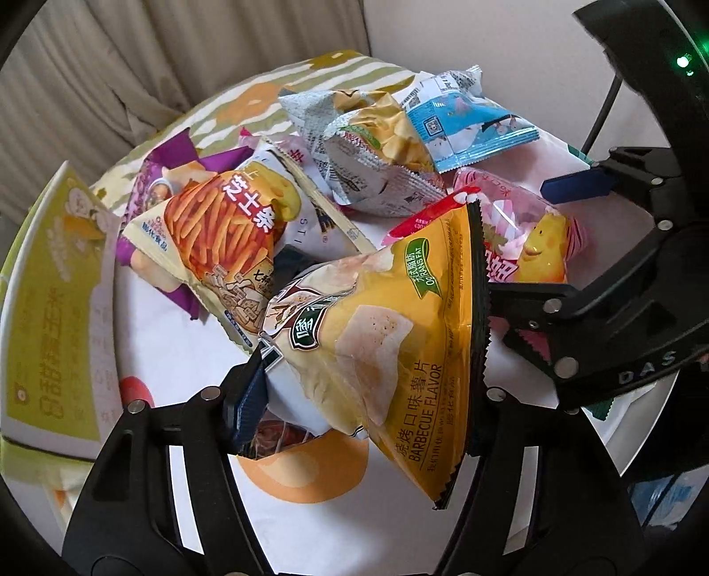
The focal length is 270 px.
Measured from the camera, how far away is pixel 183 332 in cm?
17.9

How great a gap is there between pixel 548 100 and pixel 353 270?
0.724 meters

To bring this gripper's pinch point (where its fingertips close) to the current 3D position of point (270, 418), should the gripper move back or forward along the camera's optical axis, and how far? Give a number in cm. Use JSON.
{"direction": "back", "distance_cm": 3.4}

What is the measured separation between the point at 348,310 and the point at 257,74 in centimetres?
126.5

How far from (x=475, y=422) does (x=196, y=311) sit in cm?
18.1

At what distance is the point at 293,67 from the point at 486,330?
1193 millimetres

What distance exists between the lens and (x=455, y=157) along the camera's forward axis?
180 millimetres

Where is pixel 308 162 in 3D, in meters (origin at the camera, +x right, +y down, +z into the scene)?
(-0.030, -0.071, 0.166)

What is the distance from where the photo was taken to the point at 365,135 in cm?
14.3

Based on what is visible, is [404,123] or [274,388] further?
[404,123]

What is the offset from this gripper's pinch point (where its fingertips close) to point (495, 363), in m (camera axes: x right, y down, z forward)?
(0.084, 0.019, 0.011)

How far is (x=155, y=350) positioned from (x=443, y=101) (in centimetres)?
30.2

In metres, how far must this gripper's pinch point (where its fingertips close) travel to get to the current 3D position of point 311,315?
0.054

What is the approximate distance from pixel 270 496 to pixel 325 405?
10.8cm

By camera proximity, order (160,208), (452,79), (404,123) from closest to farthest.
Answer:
(160,208), (404,123), (452,79)

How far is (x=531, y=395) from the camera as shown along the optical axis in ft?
0.416

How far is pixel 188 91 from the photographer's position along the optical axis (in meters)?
0.802

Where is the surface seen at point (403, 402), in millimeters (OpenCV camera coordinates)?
(14, 36, 70)

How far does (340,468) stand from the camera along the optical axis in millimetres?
126

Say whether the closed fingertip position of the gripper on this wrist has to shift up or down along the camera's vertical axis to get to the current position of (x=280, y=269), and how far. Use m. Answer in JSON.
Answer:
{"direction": "up", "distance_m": 0.036}

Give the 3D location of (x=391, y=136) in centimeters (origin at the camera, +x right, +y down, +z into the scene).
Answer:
(2.2, -7.9, 14.5)

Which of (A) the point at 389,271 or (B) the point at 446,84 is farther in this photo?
(B) the point at 446,84

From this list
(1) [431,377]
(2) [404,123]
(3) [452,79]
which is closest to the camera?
(1) [431,377]

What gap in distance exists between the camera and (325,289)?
9.5 centimetres

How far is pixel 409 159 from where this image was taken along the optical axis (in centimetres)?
15.1

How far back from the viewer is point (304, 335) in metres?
0.079

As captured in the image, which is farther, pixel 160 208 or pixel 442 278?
pixel 160 208
